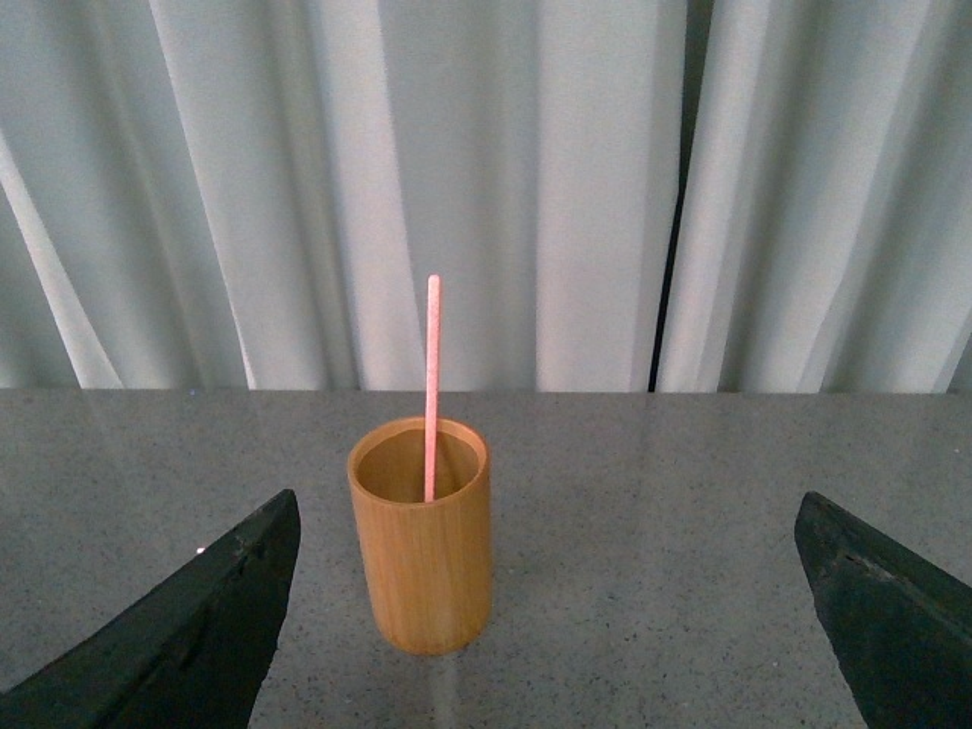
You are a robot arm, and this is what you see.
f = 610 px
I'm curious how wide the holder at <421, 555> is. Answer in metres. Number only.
0.075

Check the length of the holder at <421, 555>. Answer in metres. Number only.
0.147

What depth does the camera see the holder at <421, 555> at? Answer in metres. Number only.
0.329

